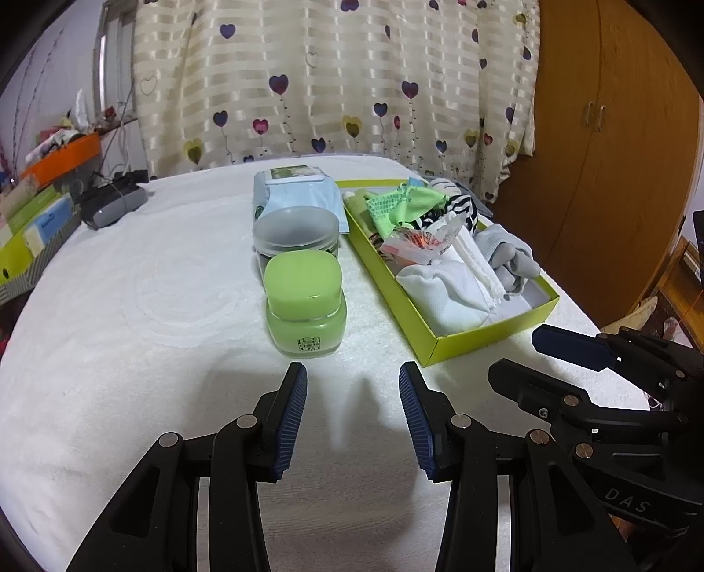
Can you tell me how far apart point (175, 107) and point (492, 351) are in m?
0.814

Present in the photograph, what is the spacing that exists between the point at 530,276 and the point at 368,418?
0.179m

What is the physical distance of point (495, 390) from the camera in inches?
4.63

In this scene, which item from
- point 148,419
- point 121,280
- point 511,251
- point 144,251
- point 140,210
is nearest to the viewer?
point 148,419

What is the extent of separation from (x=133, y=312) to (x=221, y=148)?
1.949 feet

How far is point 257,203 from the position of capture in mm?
282

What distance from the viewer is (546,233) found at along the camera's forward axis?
80.8 cm

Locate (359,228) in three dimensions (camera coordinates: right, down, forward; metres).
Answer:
(0.008, -0.067, 0.251)

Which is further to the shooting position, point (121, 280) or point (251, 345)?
point (121, 280)

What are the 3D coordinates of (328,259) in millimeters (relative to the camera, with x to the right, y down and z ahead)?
(-15, -25, 171)

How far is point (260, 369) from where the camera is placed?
0.175 metres

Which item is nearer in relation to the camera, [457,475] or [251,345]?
[457,475]

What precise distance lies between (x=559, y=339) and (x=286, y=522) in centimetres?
18.6

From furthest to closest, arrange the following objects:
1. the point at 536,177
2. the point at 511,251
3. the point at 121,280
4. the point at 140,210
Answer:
the point at 536,177, the point at 140,210, the point at 121,280, the point at 511,251

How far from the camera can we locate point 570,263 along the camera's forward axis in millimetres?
730

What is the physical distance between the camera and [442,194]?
0.841 ft

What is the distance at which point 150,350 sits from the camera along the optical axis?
174 mm

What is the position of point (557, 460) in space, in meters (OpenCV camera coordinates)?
(0.059, 0.046, 0.051)

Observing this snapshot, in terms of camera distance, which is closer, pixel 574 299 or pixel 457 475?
pixel 457 475

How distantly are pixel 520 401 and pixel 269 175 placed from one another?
0.308 meters

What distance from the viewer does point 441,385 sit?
173mm

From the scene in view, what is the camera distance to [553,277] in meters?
0.823

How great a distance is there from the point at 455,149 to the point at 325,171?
0.644 m
